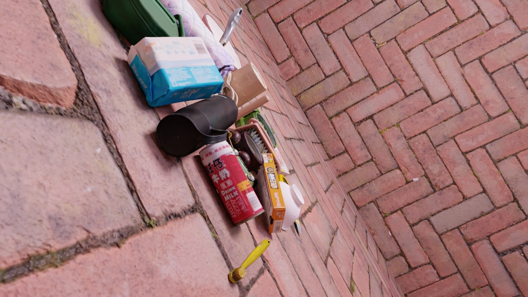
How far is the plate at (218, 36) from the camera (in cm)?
112.2
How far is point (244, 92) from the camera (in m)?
0.89
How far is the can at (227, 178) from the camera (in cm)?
60.6
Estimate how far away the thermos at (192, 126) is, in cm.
61.3
